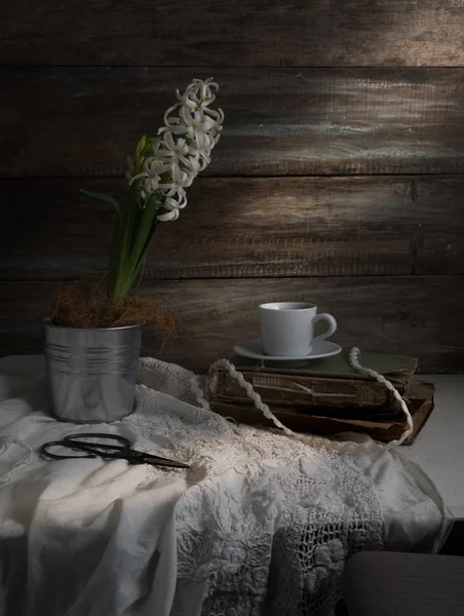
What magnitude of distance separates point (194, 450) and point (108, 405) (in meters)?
0.18

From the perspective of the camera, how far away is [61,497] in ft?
2.69

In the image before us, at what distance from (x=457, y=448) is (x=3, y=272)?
905mm

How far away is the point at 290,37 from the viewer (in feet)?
4.63

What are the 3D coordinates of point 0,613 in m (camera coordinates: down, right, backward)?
(0.32, -0.24, -0.78)

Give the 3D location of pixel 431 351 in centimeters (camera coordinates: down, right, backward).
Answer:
(9, 41, -152)

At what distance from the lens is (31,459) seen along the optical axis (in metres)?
0.93

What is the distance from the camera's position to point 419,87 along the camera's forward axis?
144cm

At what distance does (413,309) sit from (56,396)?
754 mm

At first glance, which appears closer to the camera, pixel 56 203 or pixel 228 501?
pixel 228 501

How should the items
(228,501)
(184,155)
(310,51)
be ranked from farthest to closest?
(310,51)
(184,155)
(228,501)

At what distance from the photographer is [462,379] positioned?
147cm

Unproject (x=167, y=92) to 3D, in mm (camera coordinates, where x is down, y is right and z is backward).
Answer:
(-409, -122, -1417)

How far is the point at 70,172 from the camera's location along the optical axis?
4.68 feet

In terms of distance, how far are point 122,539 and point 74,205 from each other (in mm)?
830

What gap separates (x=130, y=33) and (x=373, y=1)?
0.46m

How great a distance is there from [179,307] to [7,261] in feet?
1.13

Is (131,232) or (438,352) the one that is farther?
(438,352)

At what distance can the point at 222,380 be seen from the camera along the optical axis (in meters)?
1.11

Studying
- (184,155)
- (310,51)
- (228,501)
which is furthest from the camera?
(310,51)

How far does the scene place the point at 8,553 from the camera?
0.78 metres

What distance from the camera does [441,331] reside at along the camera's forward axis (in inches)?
59.7

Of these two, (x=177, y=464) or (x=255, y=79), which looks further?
(x=255, y=79)
